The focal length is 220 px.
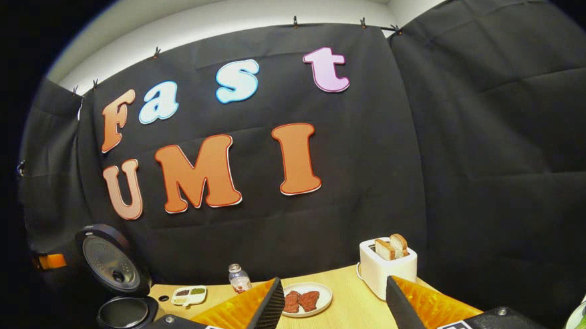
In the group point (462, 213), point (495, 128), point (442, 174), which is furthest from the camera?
point (442, 174)

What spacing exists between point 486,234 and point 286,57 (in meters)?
1.186

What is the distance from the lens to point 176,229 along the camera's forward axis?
811mm

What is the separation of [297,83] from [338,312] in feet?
3.194

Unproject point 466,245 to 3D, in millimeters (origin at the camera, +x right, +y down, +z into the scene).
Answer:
(668, 350, 572)

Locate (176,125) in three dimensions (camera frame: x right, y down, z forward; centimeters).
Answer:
(-52.5, -20.8, 84.0)

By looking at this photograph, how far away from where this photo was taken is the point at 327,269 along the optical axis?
821mm

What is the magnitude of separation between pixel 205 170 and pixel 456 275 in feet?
3.863

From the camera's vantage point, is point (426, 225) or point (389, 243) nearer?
point (389, 243)

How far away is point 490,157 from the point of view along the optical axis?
1.645 feet

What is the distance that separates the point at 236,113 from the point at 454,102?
88.8 cm

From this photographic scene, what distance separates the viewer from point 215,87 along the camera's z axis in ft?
2.837

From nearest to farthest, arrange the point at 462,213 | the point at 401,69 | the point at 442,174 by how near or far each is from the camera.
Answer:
the point at 462,213
the point at 442,174
the point at 401,69

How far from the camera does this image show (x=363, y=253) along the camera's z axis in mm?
576

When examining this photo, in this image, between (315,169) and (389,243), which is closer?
(389,243)

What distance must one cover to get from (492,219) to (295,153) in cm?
80.9

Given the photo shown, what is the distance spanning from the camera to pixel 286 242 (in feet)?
2.715

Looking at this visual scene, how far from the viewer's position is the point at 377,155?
864 mm

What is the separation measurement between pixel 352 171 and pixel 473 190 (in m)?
0.502

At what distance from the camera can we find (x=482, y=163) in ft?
1.769

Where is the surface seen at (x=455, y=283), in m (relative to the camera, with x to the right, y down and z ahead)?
(0.677, 0.570, 0.580)

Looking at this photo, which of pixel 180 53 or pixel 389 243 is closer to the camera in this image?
pixel 389 243

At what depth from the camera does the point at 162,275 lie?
79.6 centimetres
